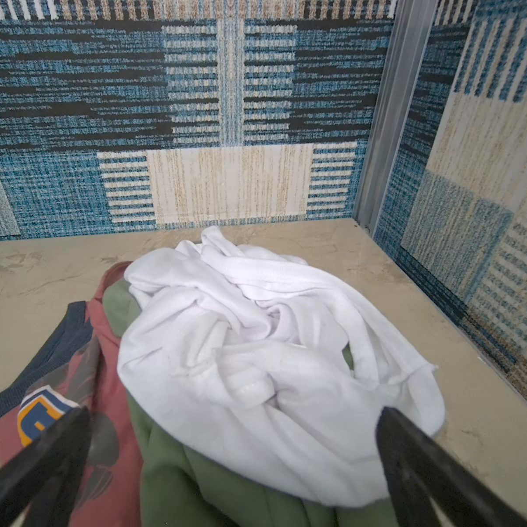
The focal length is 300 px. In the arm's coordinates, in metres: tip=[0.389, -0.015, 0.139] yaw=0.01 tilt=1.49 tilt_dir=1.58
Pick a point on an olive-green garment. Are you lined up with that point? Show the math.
Olive-green garment: pixel (192, 491)
Going straight down, the gripper lands at: (233, 513)
Gap right in the picture ≈ -0.018 m
Gap up in the picture ≈ 0.008 m
Picture right, in the arm's axes = (cos(yaw), sin(yaw)) = (cos(0.01), sin(0.01)) = (1.000, 0.010)
Picture up, in the arm's axes = (-sin(yaw), cos(yaw)) = (-0.010, 1.000)
Move = gap right × picture right + gap up × picture up = -0.018 × (1.000, 0.010) + 0.008 × (-0.010, 1.000) = (-0.018, 0.008) m
New position = tip + move = (0.389, -0.015) + (-0.018, 0.008) = (0.371, -0.007) m
Distance to move = √((-0.018)² + 0.008²) = 0.01970 m
Lined up (within 0.02 m)? 0.01970 < 0.02, so yes
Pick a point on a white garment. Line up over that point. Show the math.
White garment: pixel (233, 368)
Going straight down, the gripper lands at: (233, 513)
Gap right in the picture ≈ 0.000 m
Gap up in the picture ≈ 0.048 m
Picture right, in the arm's axes = (cos(yaw), sin(yaw)) = (cos(0.01), sin(0.01)) = (1.000, 0.010)
Picture up, in the arm's axes = (-sin(yaw), cos(yaw)) = (-0.010, 1.000)
Move = gap right × picture right + gap up × picture up = 0.000 × (1.000, 0.010) + 0.048 × (-0.010, 1.000) = (0.000, 0.048) m
New position = tip + move = (0.389, -0.015) + (0.000, 0.048) = (0.389, 0.033) m
Distance to move = √(0.000² + 0.048²) = 0.048 m
Lined up before the move (within 0.02 m)? 0.048 ≥ 0.02, so no
